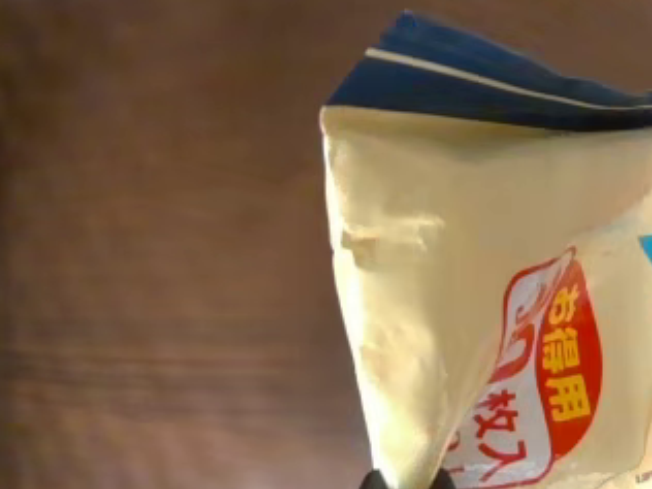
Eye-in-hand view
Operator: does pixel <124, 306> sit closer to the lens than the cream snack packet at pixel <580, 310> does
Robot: No
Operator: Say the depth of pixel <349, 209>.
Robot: ~0.090 m
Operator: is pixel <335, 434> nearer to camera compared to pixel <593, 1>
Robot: No
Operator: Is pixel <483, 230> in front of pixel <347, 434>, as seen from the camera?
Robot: Yes
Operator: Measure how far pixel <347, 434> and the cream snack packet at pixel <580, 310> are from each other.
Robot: ~0.170 m
